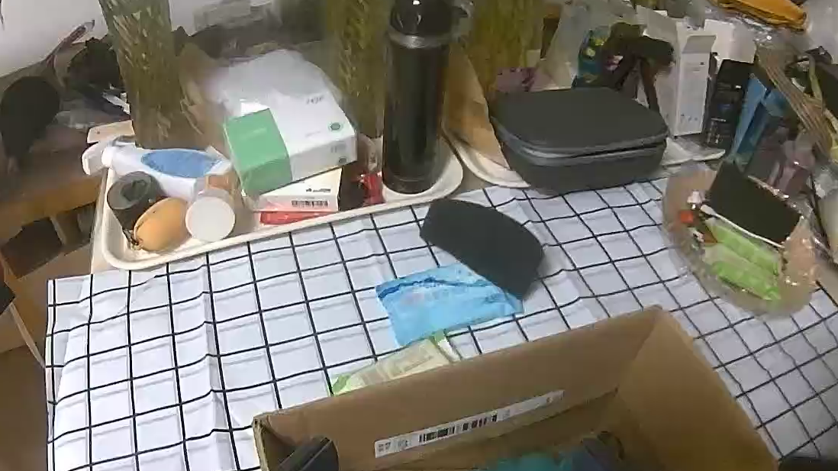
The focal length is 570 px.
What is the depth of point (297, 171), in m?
0.572
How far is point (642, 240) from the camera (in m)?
0.631
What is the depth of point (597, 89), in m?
0.707
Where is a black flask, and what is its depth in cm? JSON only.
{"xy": [420, 22], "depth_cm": 48.2}
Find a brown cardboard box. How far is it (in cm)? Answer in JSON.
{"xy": [633, 377], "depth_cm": 38.2}
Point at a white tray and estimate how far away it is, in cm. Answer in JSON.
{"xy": [119, 253], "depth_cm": 53.6}
